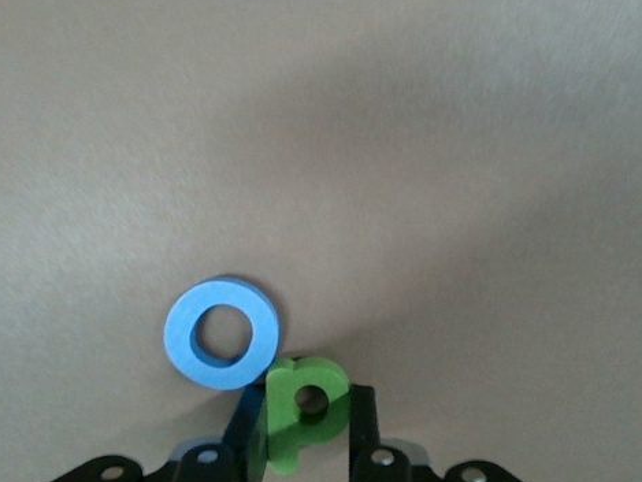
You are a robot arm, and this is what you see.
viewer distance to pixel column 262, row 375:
0.16 m.
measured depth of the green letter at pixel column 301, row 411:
0.16 m.
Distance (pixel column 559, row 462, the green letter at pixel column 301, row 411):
0.09 m.
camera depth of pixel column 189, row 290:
0.15 m.
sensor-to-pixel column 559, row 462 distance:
0.17 m.
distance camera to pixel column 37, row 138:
0.15 m.
